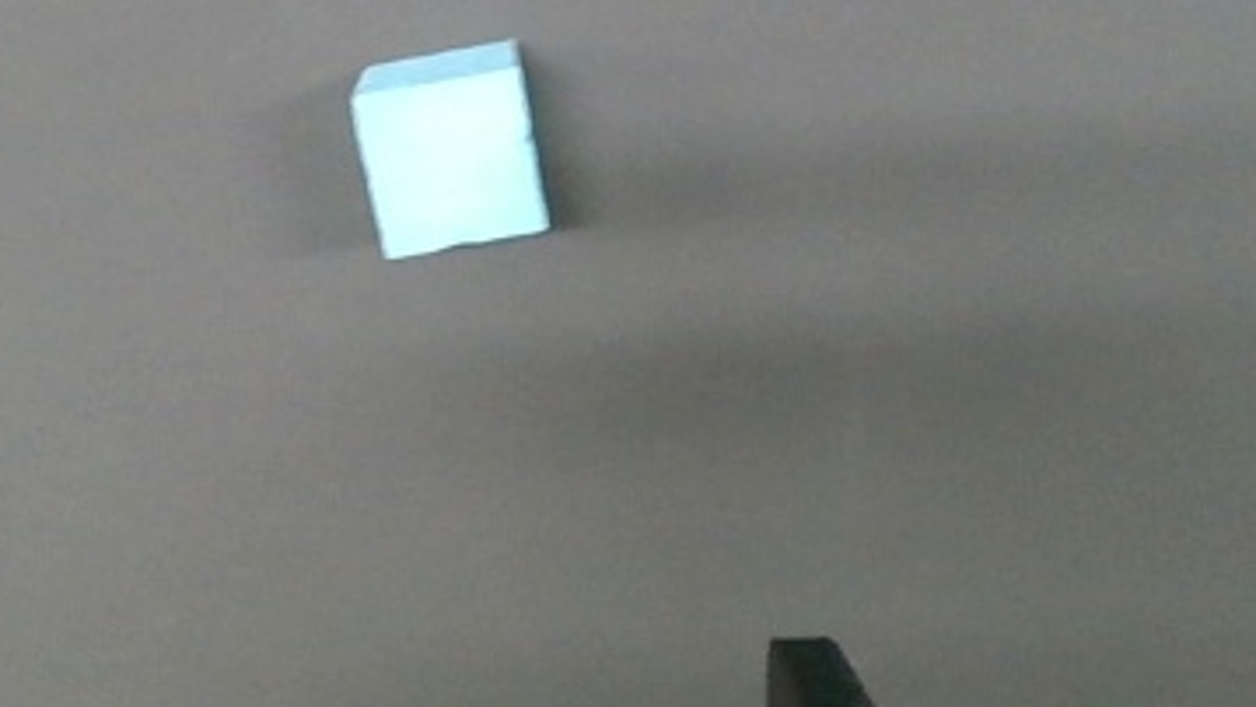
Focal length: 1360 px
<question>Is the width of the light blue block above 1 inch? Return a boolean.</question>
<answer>True</answer>
